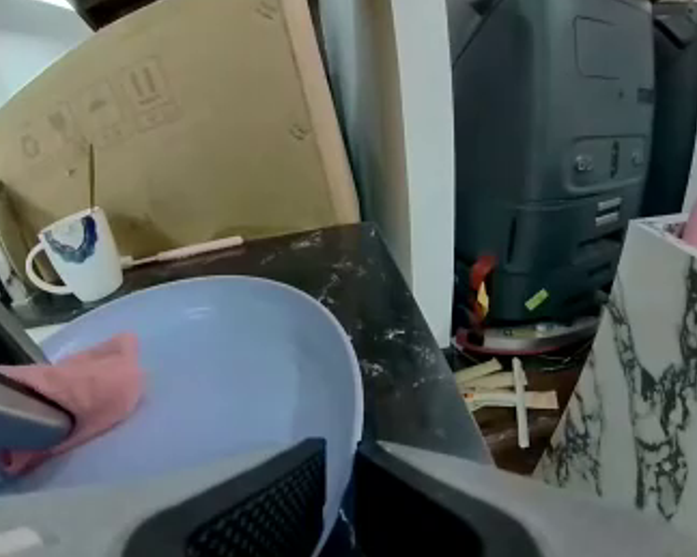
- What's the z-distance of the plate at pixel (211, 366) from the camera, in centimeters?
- Approx. 19.0 cm
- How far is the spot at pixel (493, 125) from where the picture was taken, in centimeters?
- Approx. 64.9 cm
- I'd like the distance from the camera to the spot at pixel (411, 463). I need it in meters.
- Approx. 0.085 m
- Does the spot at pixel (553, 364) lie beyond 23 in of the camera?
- Yes
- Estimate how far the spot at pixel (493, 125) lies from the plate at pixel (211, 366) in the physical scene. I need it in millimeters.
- Approx. 727 mm
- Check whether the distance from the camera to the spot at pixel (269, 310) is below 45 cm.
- Yes
